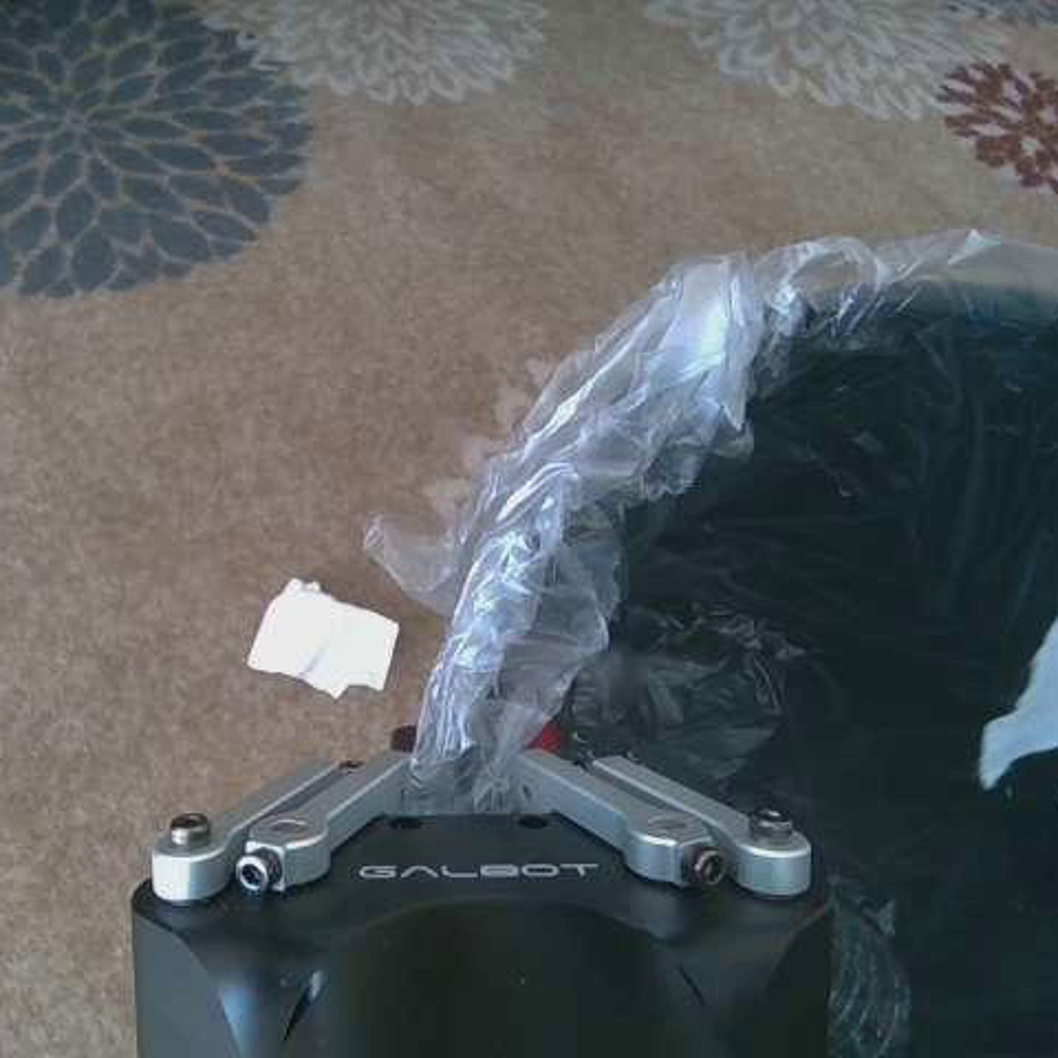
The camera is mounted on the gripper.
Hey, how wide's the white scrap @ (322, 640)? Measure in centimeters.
Somewhere near 5.1 cm.
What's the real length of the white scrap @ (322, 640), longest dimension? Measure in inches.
Maybe 3.0 in.
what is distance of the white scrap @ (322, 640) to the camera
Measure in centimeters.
The depth is 50.4 cm.
